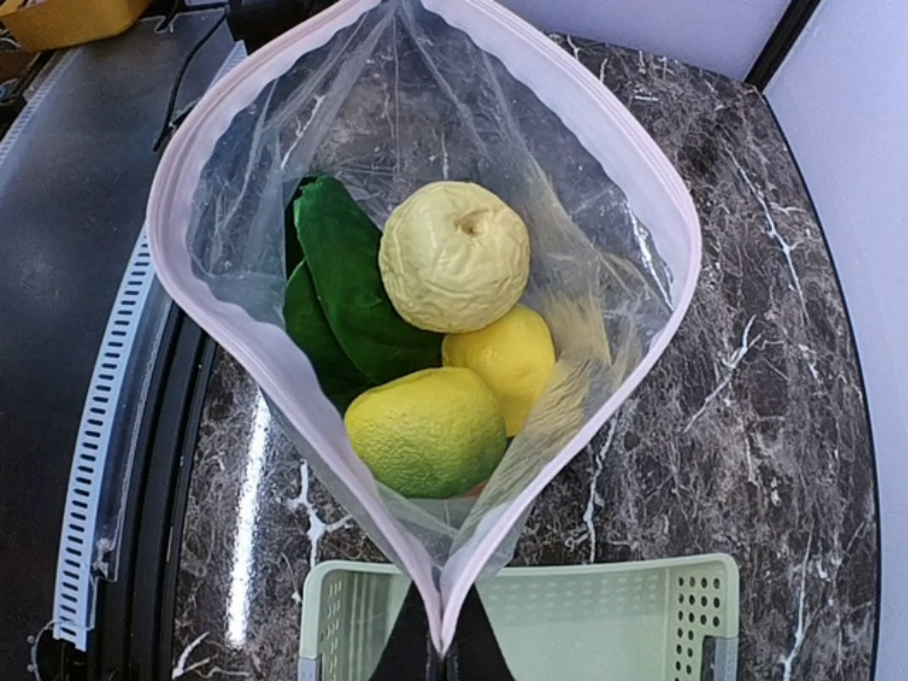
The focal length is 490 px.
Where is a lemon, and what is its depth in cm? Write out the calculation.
Pixel: (427, 432)
Edge pixels: (407, 376), (451, 495)
Span in the image = sqrt((451 - 407)^2 + (495 - 376)^2) = 127 px
Actual span ≈ 5.0 cm
Distance = focal length * actual span / span in the image = 490 * 5.0 / 127 = 19.3 cm
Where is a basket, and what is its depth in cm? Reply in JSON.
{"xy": [650, 620], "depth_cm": 33.1}
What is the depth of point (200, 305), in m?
0.098
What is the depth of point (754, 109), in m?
0.599
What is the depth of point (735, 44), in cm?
61.0
